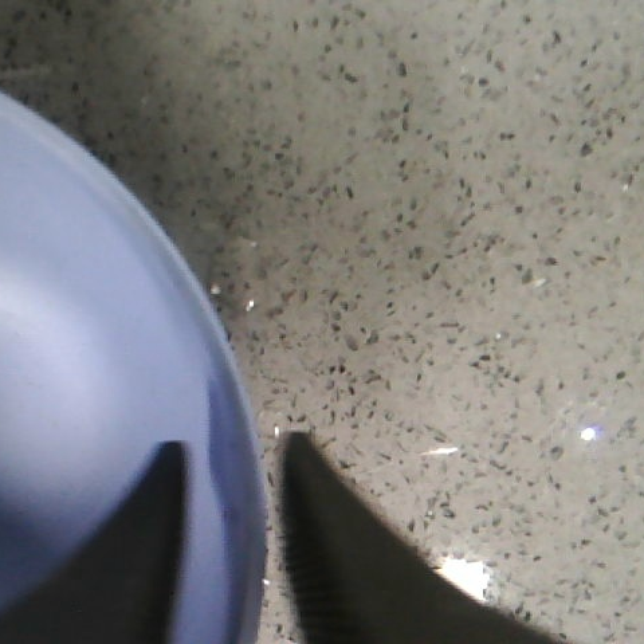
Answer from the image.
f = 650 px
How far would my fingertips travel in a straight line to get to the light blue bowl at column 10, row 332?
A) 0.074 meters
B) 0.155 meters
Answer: A)
